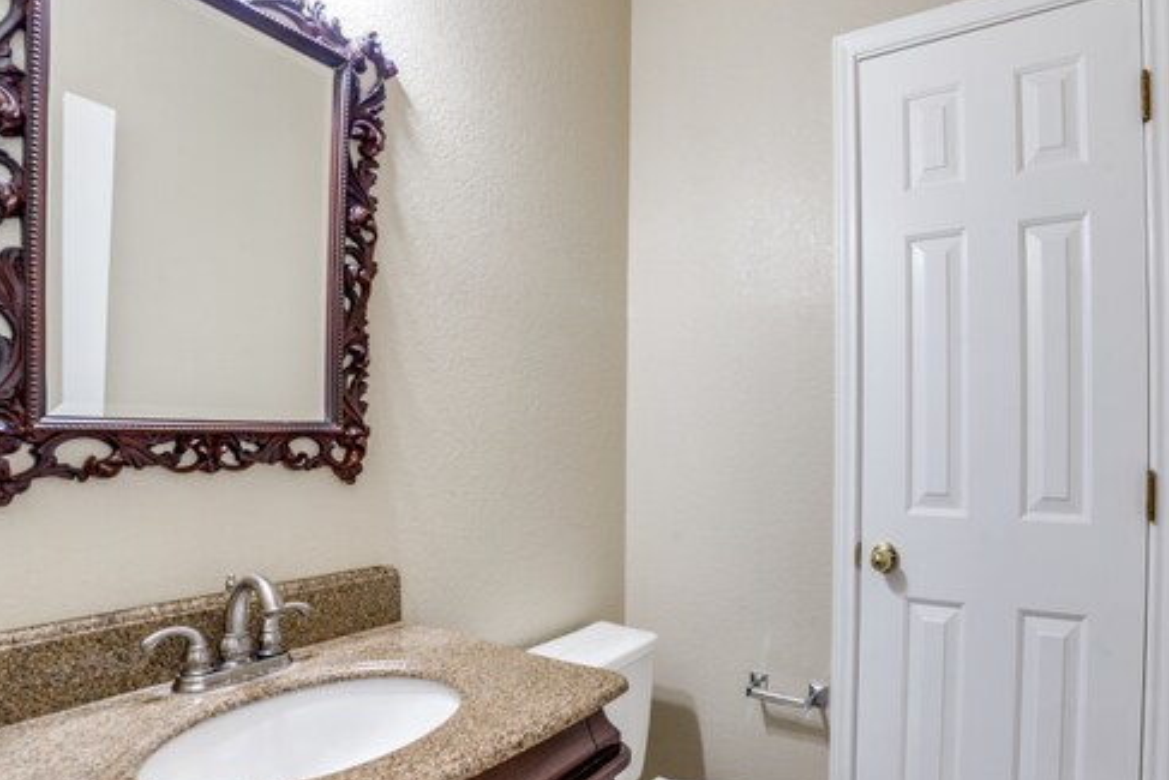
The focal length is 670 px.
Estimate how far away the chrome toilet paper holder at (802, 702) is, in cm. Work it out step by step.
Edge pixels: (745, 684), (829, 700)
Real span: about 21.3 cm
Apparent span = sqrt((829 - 745)^2 + (700 - 684)^2) = 86 px
Distance from the camera = focal length * real span / apparent span = 670 * 21.3 / 86 = 165.9 cm
